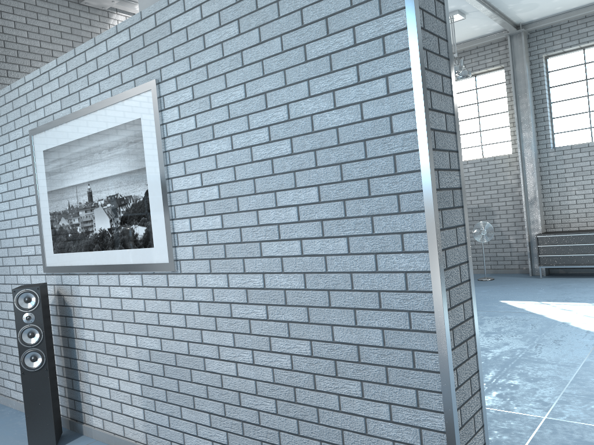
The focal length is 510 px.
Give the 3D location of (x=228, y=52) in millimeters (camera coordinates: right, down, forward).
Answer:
(-313, -782, 2362)

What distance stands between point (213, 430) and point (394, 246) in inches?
56.8

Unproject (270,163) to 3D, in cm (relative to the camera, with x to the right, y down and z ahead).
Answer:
(-12, -26, 225)

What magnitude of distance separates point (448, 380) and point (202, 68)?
1766 millimetres

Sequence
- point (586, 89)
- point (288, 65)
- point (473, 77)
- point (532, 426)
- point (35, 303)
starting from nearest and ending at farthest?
point (288, 65), point (532, 426), point (35, 303), point (586, 89), point (473, 77)

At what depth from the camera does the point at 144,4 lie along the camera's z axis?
277 cm

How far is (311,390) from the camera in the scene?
2196 millimetres

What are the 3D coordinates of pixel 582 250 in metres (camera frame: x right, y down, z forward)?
(4.19, 0.41, 7.56)

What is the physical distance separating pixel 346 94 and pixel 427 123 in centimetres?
36

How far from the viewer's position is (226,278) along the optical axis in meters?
2.48

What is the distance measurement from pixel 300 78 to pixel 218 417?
66.7 inches

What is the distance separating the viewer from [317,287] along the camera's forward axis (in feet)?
7.01

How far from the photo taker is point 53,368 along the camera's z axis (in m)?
3.40

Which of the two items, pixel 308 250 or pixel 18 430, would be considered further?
pixel 18 430

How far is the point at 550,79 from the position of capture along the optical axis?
8.32m

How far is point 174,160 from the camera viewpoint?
266cm

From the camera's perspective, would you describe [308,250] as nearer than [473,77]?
Yes

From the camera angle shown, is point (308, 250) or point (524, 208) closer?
point (308, 250)

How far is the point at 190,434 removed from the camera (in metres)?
2.74

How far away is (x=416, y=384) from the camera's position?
1.88 metres

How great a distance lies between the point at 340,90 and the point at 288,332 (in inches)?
41.3

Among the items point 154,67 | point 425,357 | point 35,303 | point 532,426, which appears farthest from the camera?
point 35,303

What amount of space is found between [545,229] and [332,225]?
7385 mm
